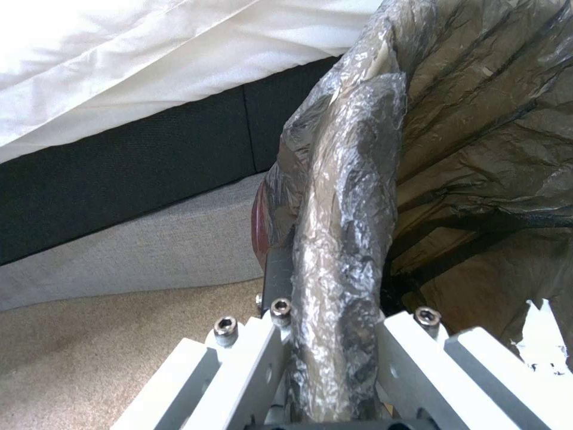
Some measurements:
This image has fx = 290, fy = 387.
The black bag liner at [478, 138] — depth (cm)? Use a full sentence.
Along the camera's viewing axis, the black bag liner at [478, 138] is 20.3 centimeters out.
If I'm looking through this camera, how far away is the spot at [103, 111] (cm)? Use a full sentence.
The spot at [103, 111] lies at roughly 33.4 centimeters from the camera.
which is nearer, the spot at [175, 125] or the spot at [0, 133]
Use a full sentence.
Comparing the spot at [175, 125] and the spot at [0, 133], the smaller distance from the camera belongs to the spot at [0, 133].
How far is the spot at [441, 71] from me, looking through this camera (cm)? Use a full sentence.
From the viewpoint of this photo, the spot at [441, 71] is 16.2 centimeters away.
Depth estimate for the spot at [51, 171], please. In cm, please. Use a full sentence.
Seen from the camera, the spot at [51, 171] lies at a depth of 39.3 centimeters.
